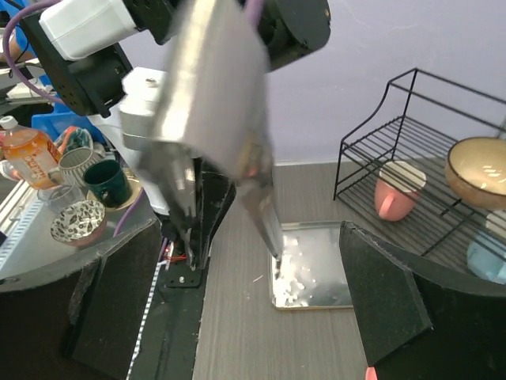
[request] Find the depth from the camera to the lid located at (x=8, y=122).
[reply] Approx. 72.1cm.
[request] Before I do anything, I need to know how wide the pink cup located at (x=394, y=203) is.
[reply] Approx. 8.0cm.
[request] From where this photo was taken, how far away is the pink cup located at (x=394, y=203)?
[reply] Approx. 57.1cm.
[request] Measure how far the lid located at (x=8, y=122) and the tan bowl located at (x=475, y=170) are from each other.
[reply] Approx. 97.0cm.
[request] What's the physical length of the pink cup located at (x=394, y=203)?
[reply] Approx. 12.1cm.
